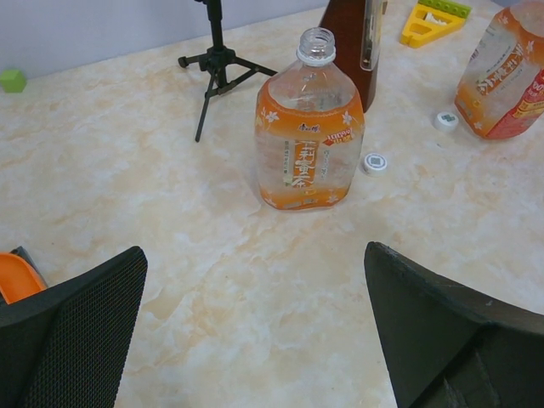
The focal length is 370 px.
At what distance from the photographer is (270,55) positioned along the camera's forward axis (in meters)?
0.623

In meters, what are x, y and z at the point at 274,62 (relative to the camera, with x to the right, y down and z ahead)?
(0.004, -0.236, 0.612)

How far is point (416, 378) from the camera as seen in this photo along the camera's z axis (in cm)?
9.7

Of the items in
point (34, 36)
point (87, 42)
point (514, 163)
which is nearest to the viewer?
point (514, 163)

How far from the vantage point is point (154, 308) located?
35.9 cm

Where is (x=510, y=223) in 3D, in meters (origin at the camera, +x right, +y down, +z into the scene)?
(0.272, 0.023, 0.428)

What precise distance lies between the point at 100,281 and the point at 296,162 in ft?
0.906

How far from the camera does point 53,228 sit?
1.344 ft

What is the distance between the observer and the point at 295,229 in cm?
41.7

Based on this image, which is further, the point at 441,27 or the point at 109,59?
the point at 441,27

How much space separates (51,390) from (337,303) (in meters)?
0.317

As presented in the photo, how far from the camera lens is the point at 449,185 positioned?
46.0 centimetres

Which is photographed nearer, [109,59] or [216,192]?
[216,192]

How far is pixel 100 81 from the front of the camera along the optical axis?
0.575 meters

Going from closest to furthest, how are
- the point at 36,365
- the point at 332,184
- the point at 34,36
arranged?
1. the point at 36,365
2. the point at 332,184
3. the point at 34,36

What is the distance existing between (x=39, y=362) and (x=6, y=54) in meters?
0.643

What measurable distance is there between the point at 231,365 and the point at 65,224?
251 millimetres

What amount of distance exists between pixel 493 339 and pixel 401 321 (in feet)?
0.135

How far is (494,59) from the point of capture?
0.465 m

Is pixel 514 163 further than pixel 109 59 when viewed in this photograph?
No

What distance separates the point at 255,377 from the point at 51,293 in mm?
275

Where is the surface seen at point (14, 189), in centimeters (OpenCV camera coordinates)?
(-32.4, -1.9, 44.2)

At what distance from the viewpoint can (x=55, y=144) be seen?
0.489 m
